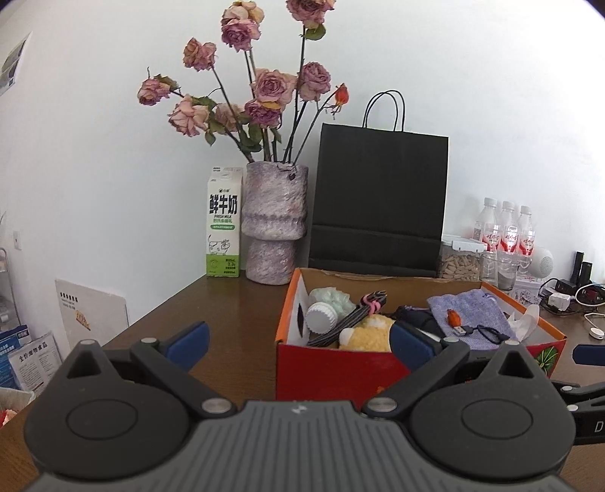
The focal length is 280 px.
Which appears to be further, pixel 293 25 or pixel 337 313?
pixel 293 25

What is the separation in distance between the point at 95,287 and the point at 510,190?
1.277 metres

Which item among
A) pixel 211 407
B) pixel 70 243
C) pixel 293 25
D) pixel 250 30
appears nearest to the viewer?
pixel 211 407

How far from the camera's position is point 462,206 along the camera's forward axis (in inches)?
23.14

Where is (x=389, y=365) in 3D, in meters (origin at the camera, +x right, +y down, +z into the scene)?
(0.073, 0.091, 0.209)

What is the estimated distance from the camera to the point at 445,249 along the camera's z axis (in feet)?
1.660

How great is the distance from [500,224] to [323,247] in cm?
43.1

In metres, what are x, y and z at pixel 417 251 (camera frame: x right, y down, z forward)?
(0.225, -0.004, 0.510)

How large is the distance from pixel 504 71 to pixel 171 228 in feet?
3.298

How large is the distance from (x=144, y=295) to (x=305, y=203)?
0.551 meters

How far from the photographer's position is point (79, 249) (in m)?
0.753

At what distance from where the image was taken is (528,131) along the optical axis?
20.29 inches

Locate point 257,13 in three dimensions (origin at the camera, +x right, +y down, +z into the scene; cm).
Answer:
(-7.7, -43.1, 36.9)

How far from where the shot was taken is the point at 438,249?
19.67 inches

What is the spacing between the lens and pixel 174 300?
1.457 feet

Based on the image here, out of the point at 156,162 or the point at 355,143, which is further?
the point at 156,162

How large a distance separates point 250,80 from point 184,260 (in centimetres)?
47.7

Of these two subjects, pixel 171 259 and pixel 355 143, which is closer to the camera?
pixel 355 143

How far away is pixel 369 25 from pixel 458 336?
0.708 meters

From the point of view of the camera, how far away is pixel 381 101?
1.849ft

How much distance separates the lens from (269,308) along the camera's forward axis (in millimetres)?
453

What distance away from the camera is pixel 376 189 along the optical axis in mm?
507

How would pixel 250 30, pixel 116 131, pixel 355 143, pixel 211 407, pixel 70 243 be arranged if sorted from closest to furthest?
pixel 211 407, pixel 250 30, pixel 355 143, pixel 116 131, pixel 70 243
